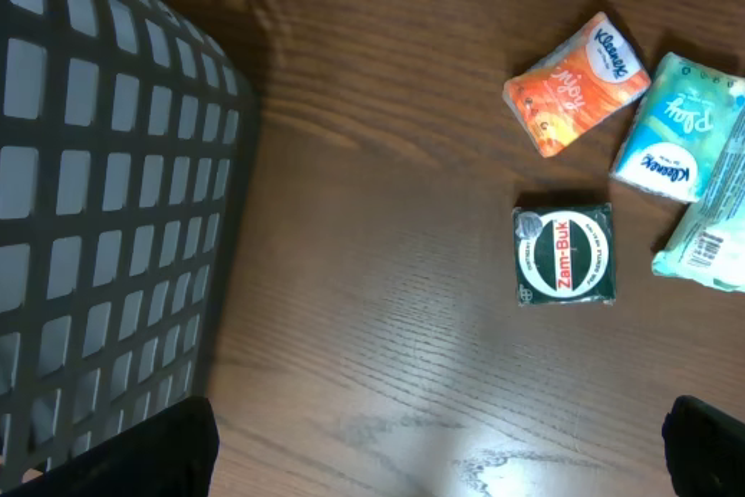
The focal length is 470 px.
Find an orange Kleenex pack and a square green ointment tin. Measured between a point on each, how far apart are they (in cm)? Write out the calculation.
Orange Kleenex pack: pixel (590, 78), depth ~ 27.0 cm
Square green ointment tin: pixel (564, 236), depth ~ 29.5 cm
Difference in the image plane ~ 9.1 cm
Depth difference = 29.5 - 27.0 = 2.5 cm
Distance = sqrt(difference in the image plane**2 + depth difference**2) = sqrt(9.1**2 + 2.5**2) = 9.4 cm
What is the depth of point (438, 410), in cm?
35.2
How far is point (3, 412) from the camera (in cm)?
18.1
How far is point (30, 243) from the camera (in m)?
0.172
